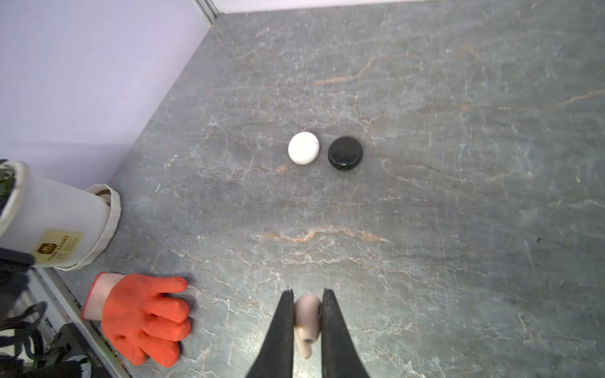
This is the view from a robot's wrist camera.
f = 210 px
**Question:** Teleop here, how wide is the white round puck @ <303, 147> so I can set the jaws, in meters? No need to be exact. Just the number.
**Answer:** 0.05

